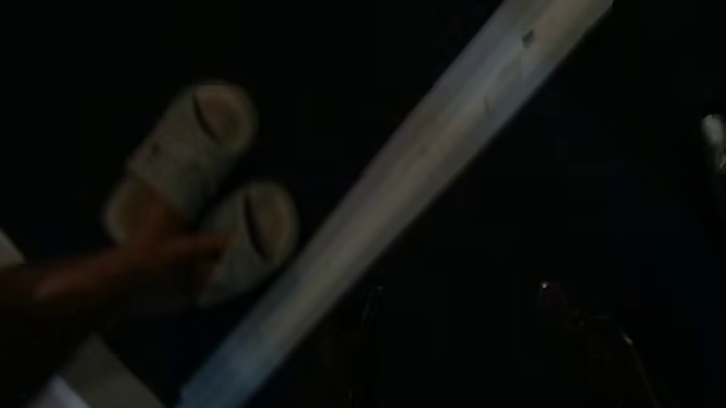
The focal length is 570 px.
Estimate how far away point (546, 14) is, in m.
0.412
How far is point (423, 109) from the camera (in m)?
0.468
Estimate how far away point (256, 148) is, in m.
0.533
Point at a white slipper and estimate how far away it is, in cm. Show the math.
Position in the image: (207, 129)
Endpoints: (145, 139), (212, 191)
Apparent size = √((212 − 145)² + (191 − 139)²) = 85 px
Actual size ≈ 7.2 cm
Distance from the camera = focal length × actual size / apparent size = 570 × 7.2 / 85 = 48.3 cm
